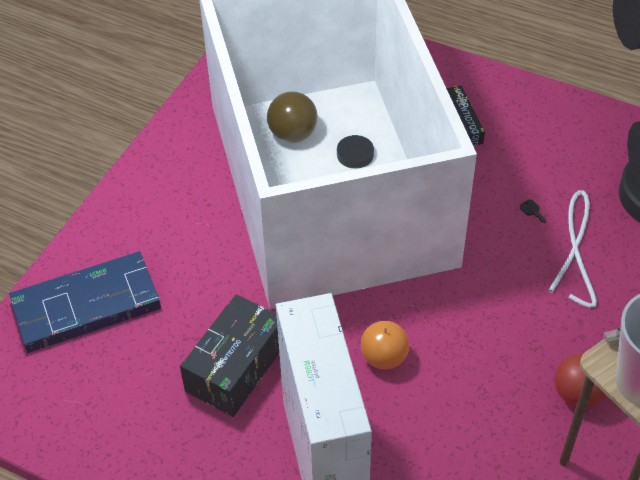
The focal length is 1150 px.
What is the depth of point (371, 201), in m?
1.37
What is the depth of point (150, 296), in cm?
147.5
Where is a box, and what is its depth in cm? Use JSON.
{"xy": [322, 392], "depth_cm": 116.6}
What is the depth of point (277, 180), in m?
1.62
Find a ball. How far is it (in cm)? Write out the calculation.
Location: (292, 117)
Edge pixels: (274, 99), (310, 134)
Apparent size = √((310 - 274)² + (134 - 99)²) = 50 px
Actual size ≈ 7.0 cm
Distance = focal length · actual size / apparent size = 1150 · 7.0 / 50 = 161.0 cm
